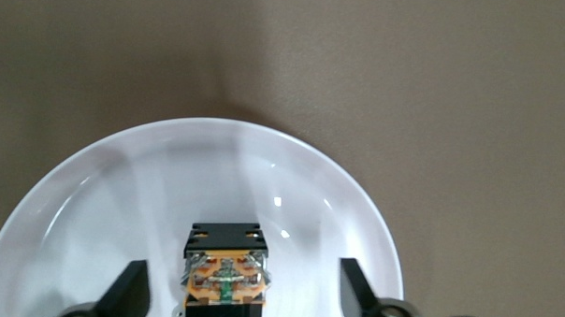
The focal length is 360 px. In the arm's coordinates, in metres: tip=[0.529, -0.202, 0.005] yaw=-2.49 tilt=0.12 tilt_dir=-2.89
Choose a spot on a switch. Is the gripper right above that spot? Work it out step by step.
Switch: pixel (224, 280)
Spot straight below the gripper: (244, 268)
Error right in the image ~ -0.009 m
Error up in the image ~ 0.004 m
Image right, in the arm's axes = (cos(yaw), sin(yaw)) = (cos(-2.49), sin(-2.49)) = (-0.795, -0.606)
Image up, in the arm's axes = (-sin(yaw), cos(yaw)) = (0.606, -0.795)
Move = error right * image right + error up * image up = -0.009 * (-0.795, -0.606) + 0.004 * (0.606, -0.795) = (0.010, 0.002) m
New position = tip + move = (0.529, -0.202) + (0.010, 0.002) = (0.539, -0.200) m
Length of the move = sqrt(0.010**2 + 0.002**2) = 0.010 m
Lined up (within 0.02 m)? 0.010 < 0.02, so yes
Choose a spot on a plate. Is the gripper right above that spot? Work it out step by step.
Plate: pixel (107, 168)
Spot straight below the gripper: (244, 268)
Error right in the image ~ -0.058 m
Error up in the image ~ 0.046 m
Image right, in the arm's axes = (cos(yaw), sin(yaw)) = (cos(-2.49), sin(-2.49)) = (-0.795, -0.606)
Image up, in the arm's axes = (-sin(yaw), cos(yaw)) = (0.606, -0.795)
Move = error right * image right + error up * image up = -0.058 * (-0.795, -0.606) + 0.046 * (0.606, -0.795) = (0.074, -0.001) m
New position = tip + move = (0.529, -0.202) + (0.074, -0.001) = (0.603, -0.203) m
Length of the move = sqrt(0.074**2 + (-0.001)**2) = 0.074 m
Lined up (within 0.02 m)? 0.074 >= 0.02, so no
